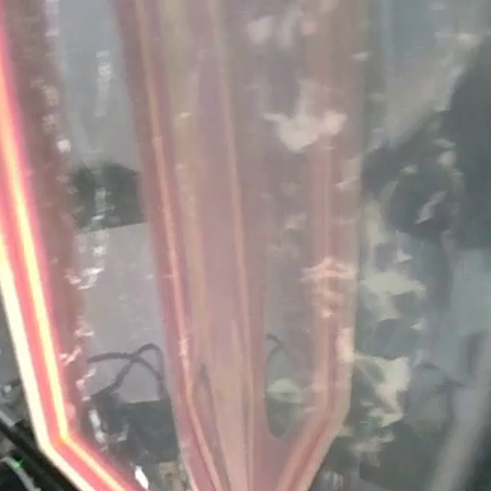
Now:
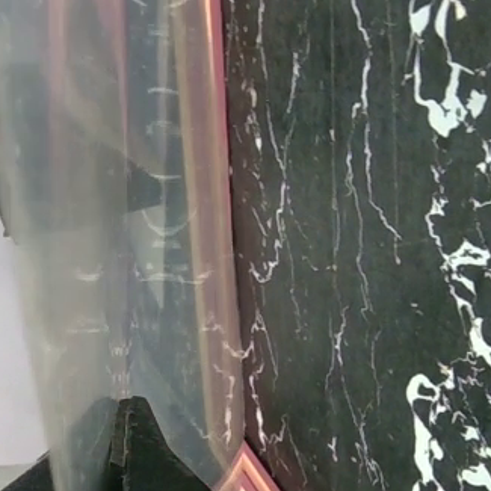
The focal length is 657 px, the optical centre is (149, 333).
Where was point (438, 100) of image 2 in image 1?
[289, 115]
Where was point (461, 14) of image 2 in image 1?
[311, 28]
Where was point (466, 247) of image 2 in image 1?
[328, 261]
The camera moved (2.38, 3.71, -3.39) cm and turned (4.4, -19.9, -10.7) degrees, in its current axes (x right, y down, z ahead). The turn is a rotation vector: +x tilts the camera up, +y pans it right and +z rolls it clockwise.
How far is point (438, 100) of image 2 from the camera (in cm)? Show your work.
Match in image 1: (289, 115)
Lens distortion: small
With the camera's turn undone = (289, 115) rotated by (-4.4, 19.9, 10.7) degrees = (592, 196)
Parallax in x = 592 - 438 = 154 px
Pixels from centre = 592 - 149 = 443 px
Depth = (focal length · move right - pixels from centre · move ahead) / parallax = (657 · 2.38 - 443 · (-3.39)) / 154 = (1563.66 - (-1501.77)) / 154 = 3065.43 / 154 = 19.9 cm
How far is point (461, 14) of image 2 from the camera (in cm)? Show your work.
Match in image 1: (311, 28)
Lens distortion: small
With the camera's turn undone = (311, 28) rotated by (-4.4, 19.9, 10.7) degrees = (638, 102)
Parallax in x = 638 - 461 = 177 px
Pixels from centre = 638 - 149 = 489 px
Depth = (focal length · move right - pixels from centre · move ahead) / parallax = (657 · 2.38 - 489 · (-3.39)) / 177 = (1563.66 - (-1657.71)) / 177 = 3221.37 / 177 = 18.2 cm
